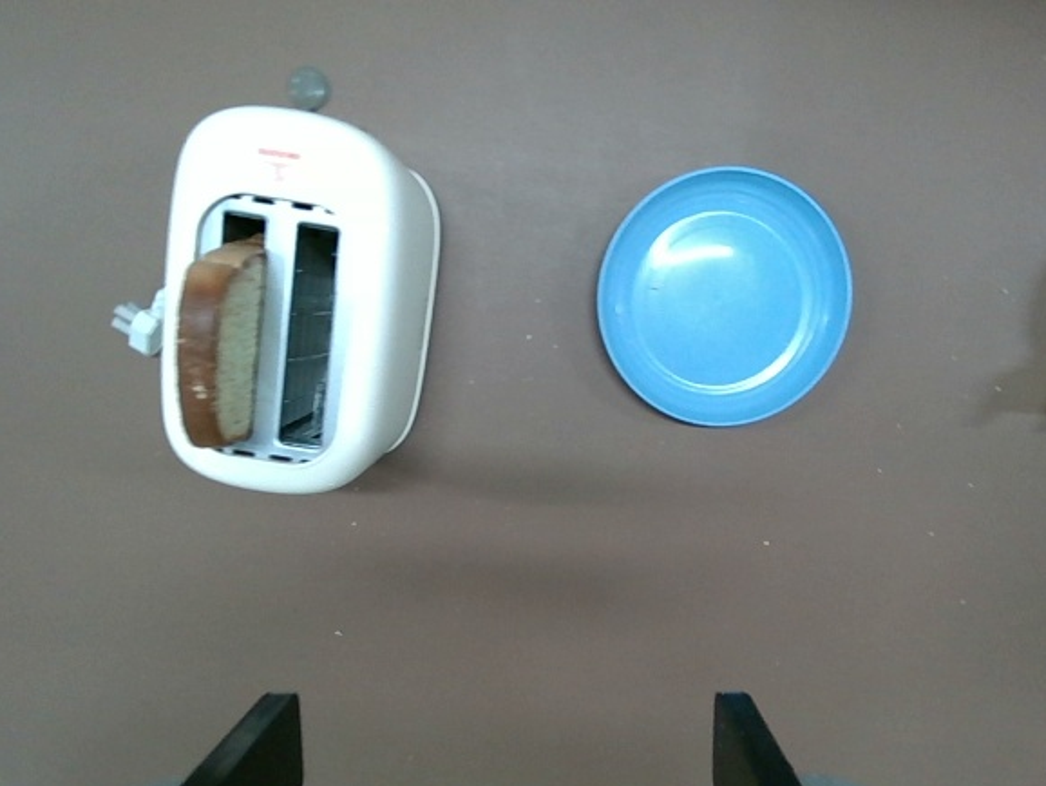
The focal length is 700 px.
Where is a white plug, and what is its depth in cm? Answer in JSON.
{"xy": [140, 325], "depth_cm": 52.8}
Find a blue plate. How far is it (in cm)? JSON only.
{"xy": [726, 288], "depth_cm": 55.8}
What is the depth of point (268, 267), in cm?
39.8
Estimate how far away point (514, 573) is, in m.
0.60
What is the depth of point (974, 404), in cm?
59.4
